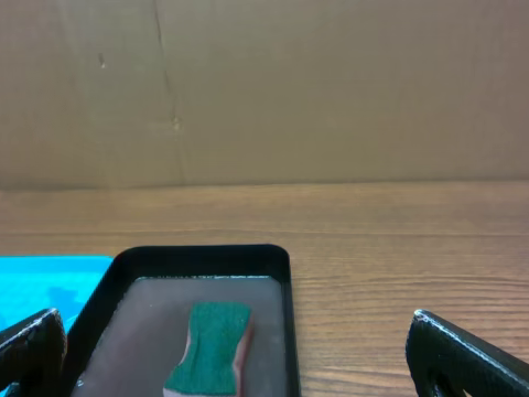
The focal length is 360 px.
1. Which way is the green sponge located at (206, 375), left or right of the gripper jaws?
Going by the photo, left.
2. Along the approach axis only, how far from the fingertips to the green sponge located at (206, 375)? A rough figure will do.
0.11 m.
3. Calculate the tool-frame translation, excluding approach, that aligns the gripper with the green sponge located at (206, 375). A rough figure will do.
Move 0.02 m left and 0.16 m down.
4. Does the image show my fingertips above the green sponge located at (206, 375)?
Yes.
